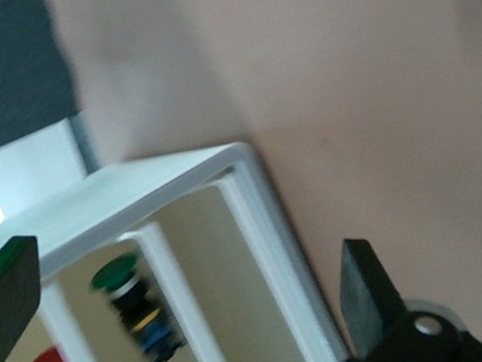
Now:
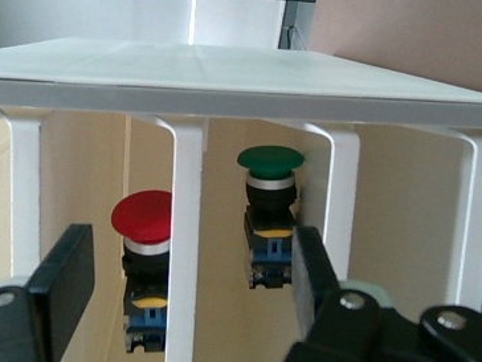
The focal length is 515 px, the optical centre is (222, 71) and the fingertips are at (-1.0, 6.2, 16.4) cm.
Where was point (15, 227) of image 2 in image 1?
out of view
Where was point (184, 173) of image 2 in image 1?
[59, 320]
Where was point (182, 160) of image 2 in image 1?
[52, 312]
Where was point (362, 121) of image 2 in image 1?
[151, 211]
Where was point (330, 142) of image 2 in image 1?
[141, 236]
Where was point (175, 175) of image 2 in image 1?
[53, 326]
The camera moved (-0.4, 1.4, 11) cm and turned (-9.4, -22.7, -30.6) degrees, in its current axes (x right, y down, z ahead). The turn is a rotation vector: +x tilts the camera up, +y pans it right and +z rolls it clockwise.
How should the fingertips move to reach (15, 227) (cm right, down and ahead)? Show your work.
In image 1: out of view, so can't triangulate
Estimated depth ≈ 21.2 cm
Right of the camera = (x - centre x) · depth / focal length = (15 - 222) · 21.2 / 515 = -8.5 cm
Down from the camera = (y - centre y) · depth / focal length = (227 - 71) · 21.2 / 515 = 6.4 cm
Offset = (right, down, depth) - fingertips = (-8.5, 6.4, 21.2) - (-1.0, 6.2, 16.4) = (-7.5, 0.2, 4.8) cm
Between the fingers? no
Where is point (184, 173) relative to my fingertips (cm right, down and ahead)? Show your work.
In image 1: (59, 320)
Lens distortion: small, but there's too little parallax to triangulate reliably
Estimated depth ≈ 21.7 cm
Right of the camera = (x - centre x) · depth / focal length = (184 - 222) · 21.7 / 515 = -1.6 cm
Down from the camera = (y - centre y) · depth / focal length = (173 - 71) · 21.7 / 515 = 4.3 cm
Offset = (right, down, depth) - fingertips = (-1.6, 4.3, 21.7) - (-1.0, 6.2, 16.4) = (-0.6, -1.9, 5.3) cm
Between the fingers? no
